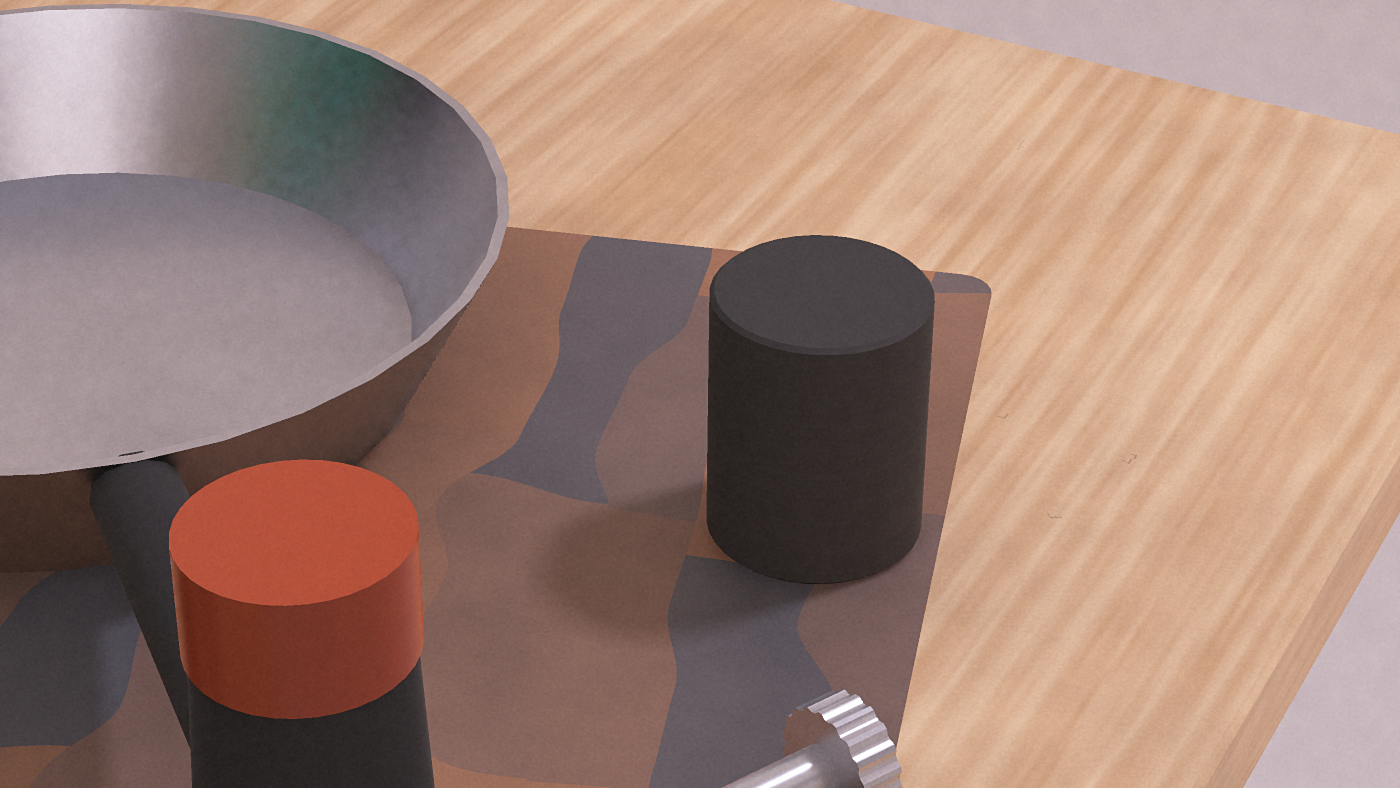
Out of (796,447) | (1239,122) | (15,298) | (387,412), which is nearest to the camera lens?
(796,447)

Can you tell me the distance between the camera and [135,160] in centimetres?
90.8

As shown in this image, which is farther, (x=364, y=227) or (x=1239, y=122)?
(x=1239, y=122)

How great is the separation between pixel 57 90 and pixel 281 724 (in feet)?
1.845

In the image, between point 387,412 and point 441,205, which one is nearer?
point 387,412

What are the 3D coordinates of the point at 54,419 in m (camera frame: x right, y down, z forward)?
(-0.166, 0.007, 0.802)

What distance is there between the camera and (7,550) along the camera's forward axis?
743 millimetres

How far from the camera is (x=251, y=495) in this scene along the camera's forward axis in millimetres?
383

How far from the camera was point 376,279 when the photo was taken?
0.861 meters

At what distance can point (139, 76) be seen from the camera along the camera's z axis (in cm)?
90.7

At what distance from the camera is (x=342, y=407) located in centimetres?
74.6

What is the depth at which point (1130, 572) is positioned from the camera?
0.759 metres

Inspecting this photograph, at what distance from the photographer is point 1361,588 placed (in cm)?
230.1

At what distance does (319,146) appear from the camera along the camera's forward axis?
891 millimetres

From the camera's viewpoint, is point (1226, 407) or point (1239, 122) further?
point (1239, 122)

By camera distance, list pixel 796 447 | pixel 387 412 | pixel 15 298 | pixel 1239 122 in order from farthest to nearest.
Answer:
pixel 1239 122
pixel 15 298
pixel 387 412
pixel 796 447

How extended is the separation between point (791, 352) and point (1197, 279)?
0.197m

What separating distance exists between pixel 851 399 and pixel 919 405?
2.4 centimetres

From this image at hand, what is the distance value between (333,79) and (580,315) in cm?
10.5

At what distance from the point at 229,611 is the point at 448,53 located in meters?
0.630

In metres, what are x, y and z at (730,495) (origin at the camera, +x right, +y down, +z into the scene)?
(0.007, 0.024, 0.750)

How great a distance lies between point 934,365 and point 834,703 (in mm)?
182

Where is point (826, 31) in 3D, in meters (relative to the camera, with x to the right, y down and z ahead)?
(0.040, -0.116, 0.998)
